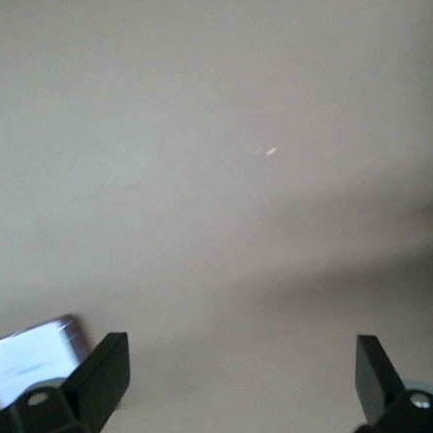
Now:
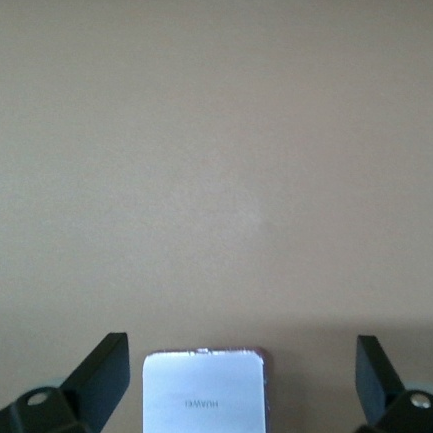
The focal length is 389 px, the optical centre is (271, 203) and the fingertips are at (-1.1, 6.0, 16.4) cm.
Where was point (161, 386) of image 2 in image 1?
out of view
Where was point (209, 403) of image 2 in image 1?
[33, 368]
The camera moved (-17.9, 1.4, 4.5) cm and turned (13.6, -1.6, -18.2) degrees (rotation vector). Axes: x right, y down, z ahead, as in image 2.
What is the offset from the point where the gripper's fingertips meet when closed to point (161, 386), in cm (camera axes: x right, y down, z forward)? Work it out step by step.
In image 1: out of view, so can't triangulate
Depth ≈ 23.0 cm
Right of the camera = (x - centre x) × depth / focal length = (161 - 271) × 23.0 / 389 = -6.5 cm
Down from the camera = (y - centre y) × depth / focal length = (386 - 203) × 23.0 / 389 = 10.8 cm
Offset = (right, down, depth) - fingertips = (-6.5, 10.8, 23.0) - (-1.1, 6.0, 16.4) = (-5.4, 4.8, 6.6) cm
Is that point where the fingertips would close? no
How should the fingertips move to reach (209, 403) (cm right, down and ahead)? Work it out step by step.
In image 1: (33, 368)
Lens distortion: small
Corrected for the turn = (33, 368) rotated by (-13.6, 1.6, 18.2) degrees = (-37, 390)
Shift in x = -37 - 209 = -246 px
Pixels from centre = -37 - 271 = -308 px
Depth = (focal length × move right - pixels from centre × move ahead) / shift = (389 × (-17.9) - (-308) × 4.5) / (-246) = (-6963.1 - (-1386)) / (-246) = -5577.1 / (-246) = 22.7 cm
Right of the camera ≈ -3.6 cm
Down from the camera ≈ 11.9 cm
Offset = (right, down, depth) - fingertips = (-3.6, 11.9, 22.7) - (-1.1, 6.0, 16.4) = (-2.5, 5.9, 6.3) cm
Is that point where the fingertips would close? no
